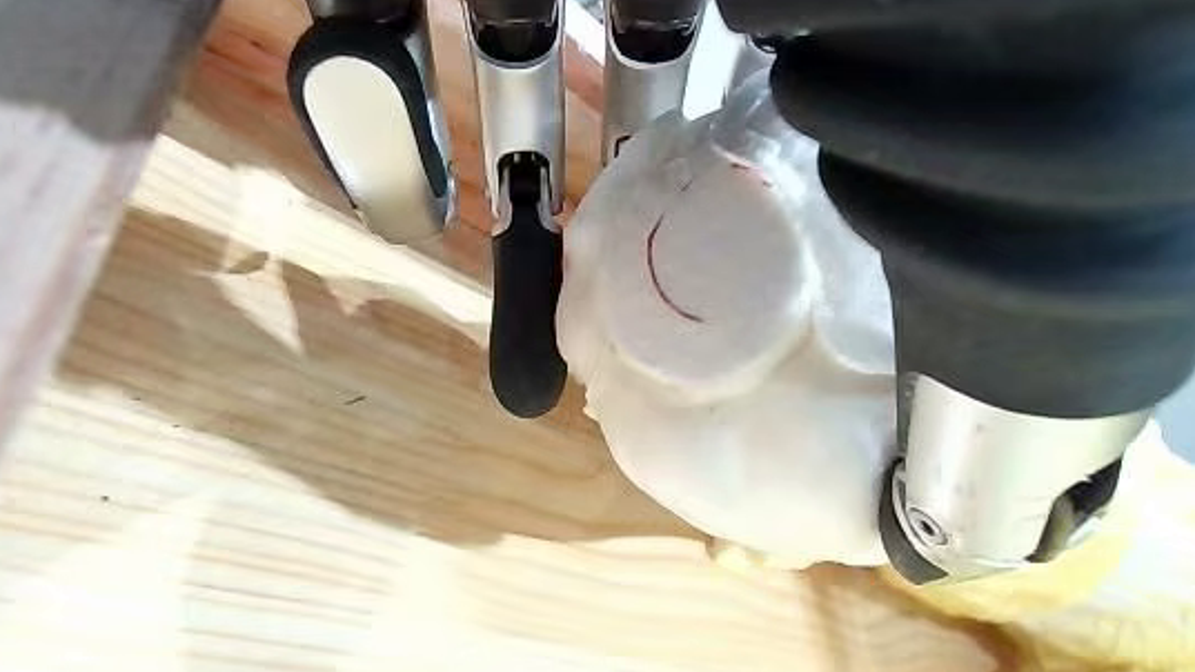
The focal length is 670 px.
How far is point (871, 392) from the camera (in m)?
0.105
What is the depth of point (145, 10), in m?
0.129
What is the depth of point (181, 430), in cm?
12.7
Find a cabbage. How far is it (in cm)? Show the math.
Pixel: (731, 339)
Edges: (627, 147), (862, 564)
Apparent size = sqrt((862 - 627)^2 + (564 - 147)^2) = 479 px
True size ≈ 8.5 cm
Distance = focal length * true size / apparent size = 670 * 8.5 / 479 = 11.9 cm
